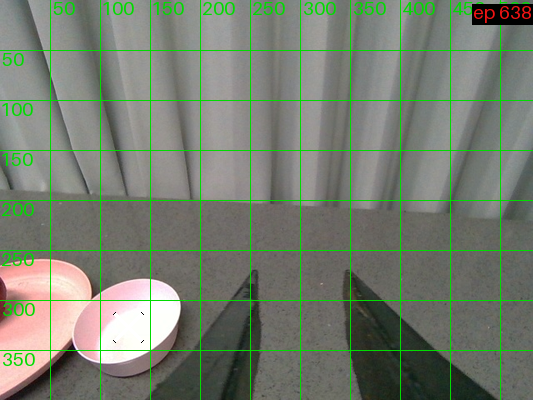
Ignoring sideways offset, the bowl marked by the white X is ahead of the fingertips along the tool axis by 21.5 cm.
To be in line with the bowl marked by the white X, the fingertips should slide 18.9 cm left.
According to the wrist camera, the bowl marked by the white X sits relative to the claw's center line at 28.4 cm down.
